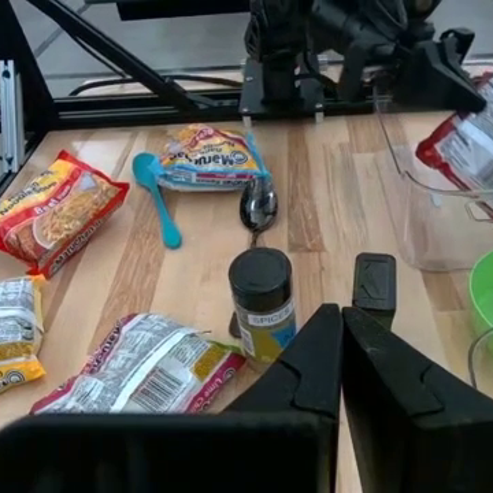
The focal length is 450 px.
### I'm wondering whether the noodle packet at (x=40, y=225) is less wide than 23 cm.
Yes.

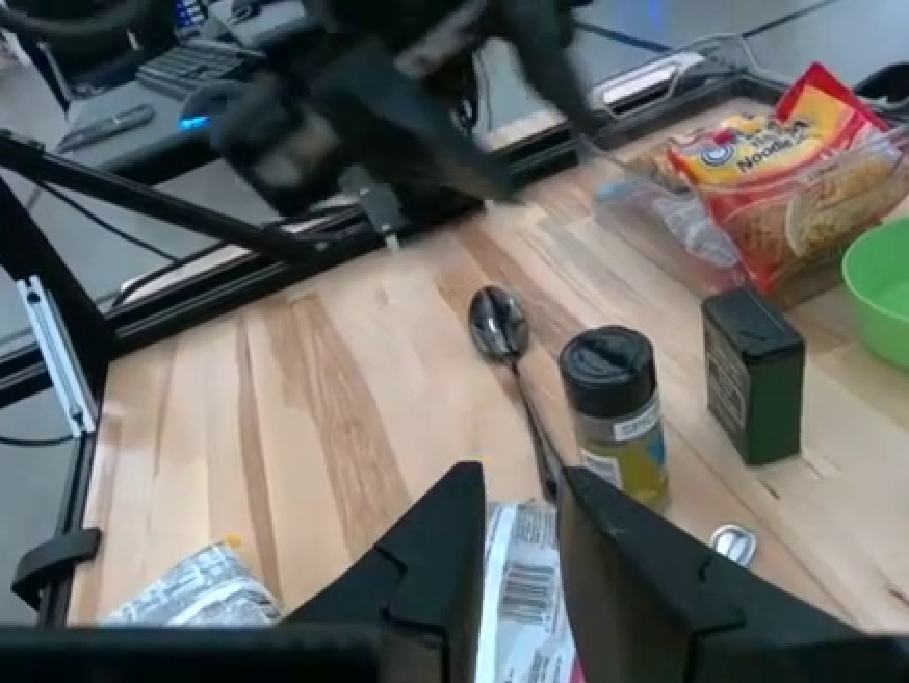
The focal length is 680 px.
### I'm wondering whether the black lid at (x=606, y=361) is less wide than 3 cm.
No.

